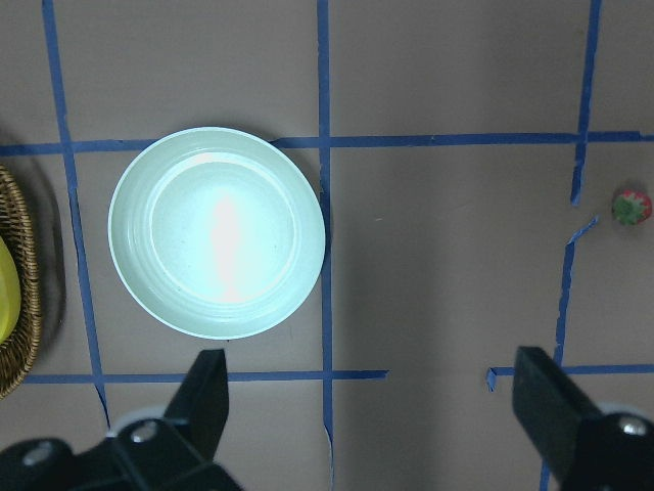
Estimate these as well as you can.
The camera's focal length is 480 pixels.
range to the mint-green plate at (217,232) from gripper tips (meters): 0.32
